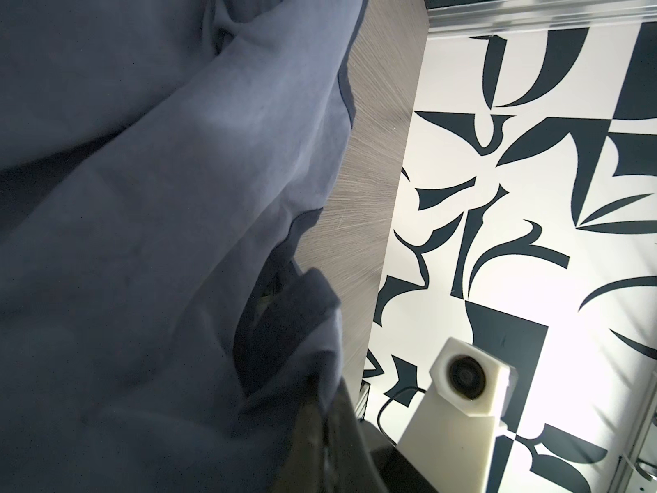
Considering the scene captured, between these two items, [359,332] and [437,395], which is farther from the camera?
[359,332]

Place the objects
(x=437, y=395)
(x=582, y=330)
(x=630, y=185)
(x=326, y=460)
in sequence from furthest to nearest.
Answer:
(x=582, y=330) → (x=630, y=185) → (x=437, y=395) → (x=326, y=460)

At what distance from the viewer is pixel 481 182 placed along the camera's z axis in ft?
1.706

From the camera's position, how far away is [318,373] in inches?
3.61

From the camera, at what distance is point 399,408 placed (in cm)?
63.8

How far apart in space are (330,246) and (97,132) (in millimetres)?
248

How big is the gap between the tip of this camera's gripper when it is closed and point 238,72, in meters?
0.115

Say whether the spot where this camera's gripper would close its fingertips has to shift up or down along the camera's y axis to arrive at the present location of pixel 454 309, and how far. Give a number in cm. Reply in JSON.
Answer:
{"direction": "down", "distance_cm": 7.0}

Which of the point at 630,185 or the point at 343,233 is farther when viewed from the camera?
the point at 630,185

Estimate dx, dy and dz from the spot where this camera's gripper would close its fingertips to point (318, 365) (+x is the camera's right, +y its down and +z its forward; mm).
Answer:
(0, -12, -5)

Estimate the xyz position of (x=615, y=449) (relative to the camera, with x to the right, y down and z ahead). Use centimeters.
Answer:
(47.4, 31.4, 48.0)

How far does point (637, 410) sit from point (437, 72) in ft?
2.067

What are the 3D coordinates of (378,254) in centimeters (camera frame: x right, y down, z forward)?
(9.2, 1.2, 50.5)

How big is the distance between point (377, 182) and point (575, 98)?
35.2 centimetres

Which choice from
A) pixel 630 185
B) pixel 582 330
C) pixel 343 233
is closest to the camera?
pixel 343 233

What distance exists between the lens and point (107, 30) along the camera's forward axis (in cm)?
8.1

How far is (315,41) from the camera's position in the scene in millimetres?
122

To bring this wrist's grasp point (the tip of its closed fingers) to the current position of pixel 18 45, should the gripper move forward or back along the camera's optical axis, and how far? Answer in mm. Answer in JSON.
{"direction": "back", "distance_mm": 28}

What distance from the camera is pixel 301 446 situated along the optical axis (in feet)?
0.213

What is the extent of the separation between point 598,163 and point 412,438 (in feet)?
1.738

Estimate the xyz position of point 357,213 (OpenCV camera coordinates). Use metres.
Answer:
(0.038, -0.042, 0.369)

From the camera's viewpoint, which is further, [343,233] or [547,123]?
[547,123]

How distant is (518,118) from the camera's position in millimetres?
484

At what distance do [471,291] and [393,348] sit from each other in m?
0.202

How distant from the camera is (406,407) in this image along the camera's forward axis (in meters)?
0.630

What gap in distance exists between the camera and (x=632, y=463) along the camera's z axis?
1.522 feet

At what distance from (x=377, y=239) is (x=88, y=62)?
433 mm
